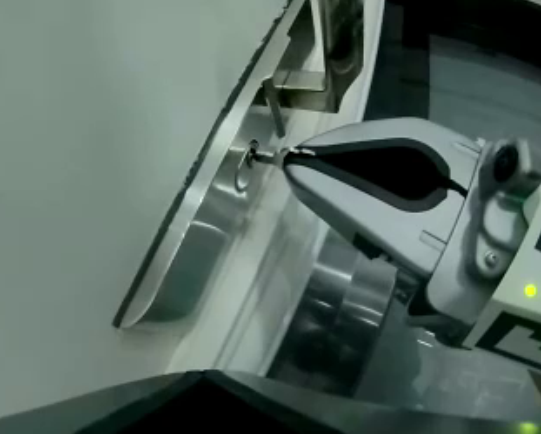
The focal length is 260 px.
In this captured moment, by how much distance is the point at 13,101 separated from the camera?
0.05 metres

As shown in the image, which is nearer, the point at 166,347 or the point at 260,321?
the point at 166,347

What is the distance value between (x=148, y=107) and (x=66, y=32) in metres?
0.05

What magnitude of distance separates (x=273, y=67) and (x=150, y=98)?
10.9cm

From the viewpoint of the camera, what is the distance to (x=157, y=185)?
0.13 metres

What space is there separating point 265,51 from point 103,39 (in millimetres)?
137

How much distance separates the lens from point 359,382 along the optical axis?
0.51 metres

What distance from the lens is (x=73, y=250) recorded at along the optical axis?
87 millimetres

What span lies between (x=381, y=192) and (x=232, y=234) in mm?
106

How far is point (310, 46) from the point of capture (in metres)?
0.24

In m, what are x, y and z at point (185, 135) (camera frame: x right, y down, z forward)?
(-0.045, -0.046, 0.138)

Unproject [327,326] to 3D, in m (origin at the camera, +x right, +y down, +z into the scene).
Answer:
(0.125, 0.221, 0.523)

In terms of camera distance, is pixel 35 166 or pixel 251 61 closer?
pixel 35 166

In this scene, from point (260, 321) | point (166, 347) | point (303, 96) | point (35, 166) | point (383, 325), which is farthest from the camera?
point (383, 325)

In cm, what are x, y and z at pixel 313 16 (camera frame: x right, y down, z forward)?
(5.1, -19.5, 23.5)

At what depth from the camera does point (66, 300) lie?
0.09 m

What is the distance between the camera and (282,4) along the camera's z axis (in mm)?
204

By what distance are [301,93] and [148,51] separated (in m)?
0.12

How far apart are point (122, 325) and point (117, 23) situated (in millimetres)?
144

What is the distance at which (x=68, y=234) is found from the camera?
0.273 feet

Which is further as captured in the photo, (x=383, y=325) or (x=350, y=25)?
(x=383, y=325)

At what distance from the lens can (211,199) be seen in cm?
15.7

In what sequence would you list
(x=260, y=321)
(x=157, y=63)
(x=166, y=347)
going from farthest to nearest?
(x=260, y=321)
(x=166, y=347)
(x=157, y=63)
